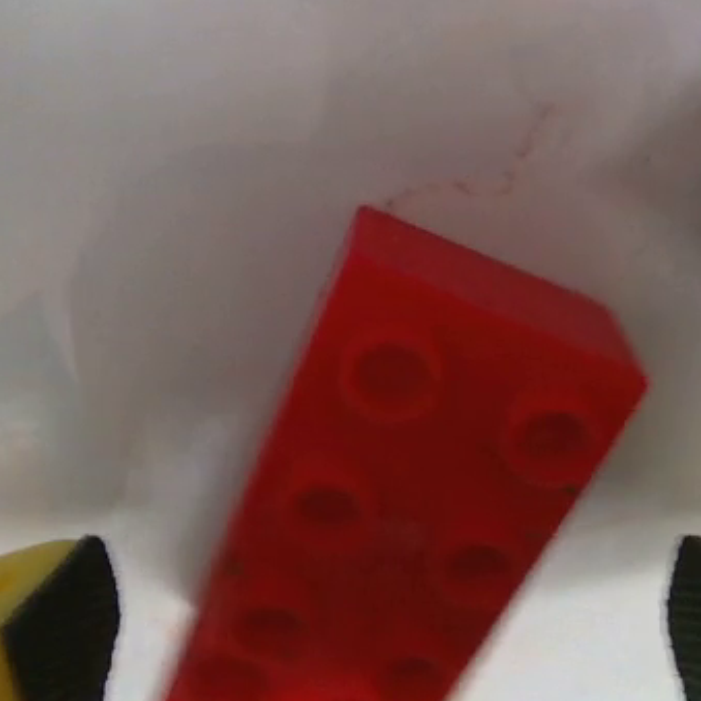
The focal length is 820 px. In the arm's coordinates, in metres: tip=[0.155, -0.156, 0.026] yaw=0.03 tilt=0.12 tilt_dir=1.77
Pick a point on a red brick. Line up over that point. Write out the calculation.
Red brick: pixel (408, 546)
Going straight down, the gripper lands at: (390, 578)
Gap right in the image ≈ 0.002 m
Gap up in the image ≈ 0.009 m
Image right, in the arm's axes = (cos(yaw), sin(yaw)) = (cos(0.03), sin(0.03)) = (1.000, 0.030)
Image up, in the arm's axes = (-sin(yaw), cos(yaw)) = (-0.030, 1.000)
Move = gap right × image right + gap up × image up = 0.002 × (1.000, 0.030) + 0.009 × (-0.030, 1.000) = (0.002, 0.009) m
New position = tip + move = (0.155, -0.156) + (0.002, 0.009) = (0.157, -0.147) m
Length of the move = √(0.002² + 0.009²) = 0.009 m
Lined up before the move (within 0.02 m)? 0.009 < 0.02, so yes
